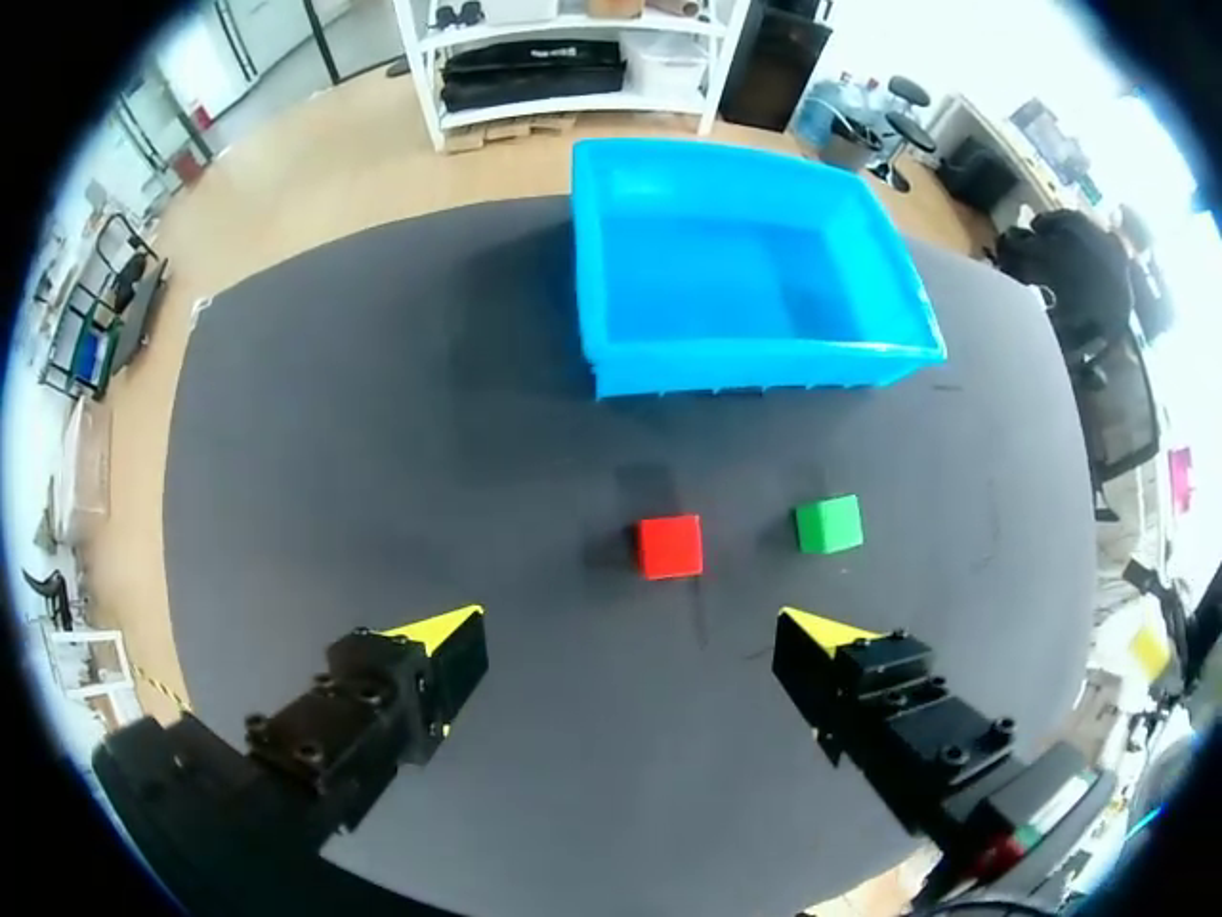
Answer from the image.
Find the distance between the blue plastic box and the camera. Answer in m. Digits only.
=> 0.262
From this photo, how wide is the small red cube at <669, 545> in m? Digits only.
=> 0.033
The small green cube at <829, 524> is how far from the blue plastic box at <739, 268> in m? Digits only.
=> 0.189
